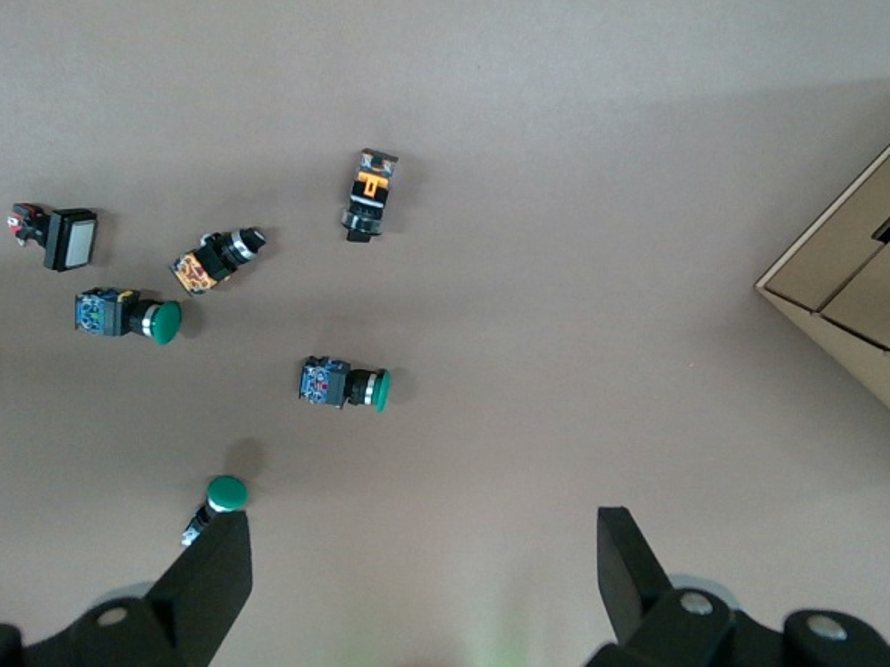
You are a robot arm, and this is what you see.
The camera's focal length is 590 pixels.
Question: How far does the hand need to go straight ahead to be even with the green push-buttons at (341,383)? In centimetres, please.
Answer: 36.4 cm.

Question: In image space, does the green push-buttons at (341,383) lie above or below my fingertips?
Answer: In the image, the green push-buttons at (341,383) is above the fingertips.

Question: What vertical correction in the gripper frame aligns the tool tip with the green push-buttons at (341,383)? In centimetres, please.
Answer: For the arm to point straight at the green push-buttons at (341,383), its up/down shift in the end effector's frame is 5.5 cm down.

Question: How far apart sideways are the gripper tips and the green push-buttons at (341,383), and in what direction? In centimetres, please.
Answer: 9.5 cm to the left to line up with the green push-buttons at (341,383).

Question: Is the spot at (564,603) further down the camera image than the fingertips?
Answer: Yes.

